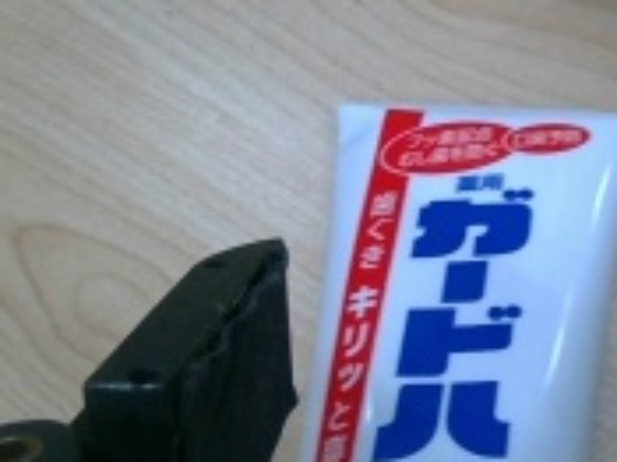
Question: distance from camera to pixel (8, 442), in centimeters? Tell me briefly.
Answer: Somewhere near 7.3 cm.

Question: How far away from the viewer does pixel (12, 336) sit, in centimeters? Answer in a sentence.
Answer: That's 16.9 cm.

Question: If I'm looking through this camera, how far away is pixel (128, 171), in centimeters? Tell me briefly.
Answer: Depth: 17.6 cm.

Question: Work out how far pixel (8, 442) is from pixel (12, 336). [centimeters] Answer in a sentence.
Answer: The distance is about 10.1 cm.

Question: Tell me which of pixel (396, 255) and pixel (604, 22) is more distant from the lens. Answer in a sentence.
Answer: It would be pixel (604, 22).

